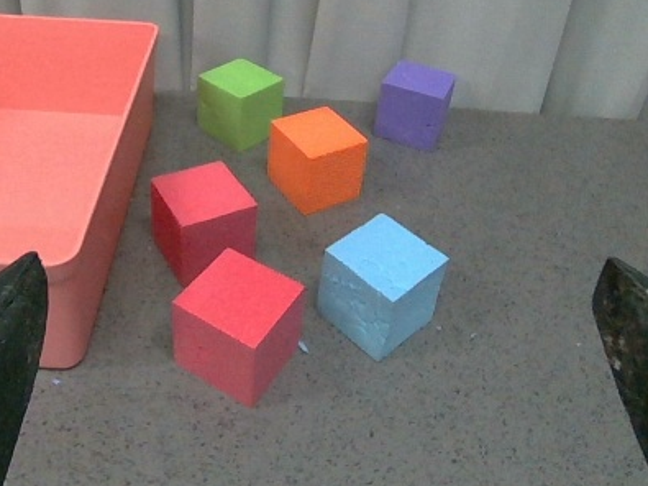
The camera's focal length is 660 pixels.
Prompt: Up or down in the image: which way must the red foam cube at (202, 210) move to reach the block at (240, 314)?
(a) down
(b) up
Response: (a)

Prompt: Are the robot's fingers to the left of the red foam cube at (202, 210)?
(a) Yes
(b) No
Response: (b)

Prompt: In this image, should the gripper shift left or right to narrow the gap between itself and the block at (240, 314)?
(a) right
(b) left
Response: (b)

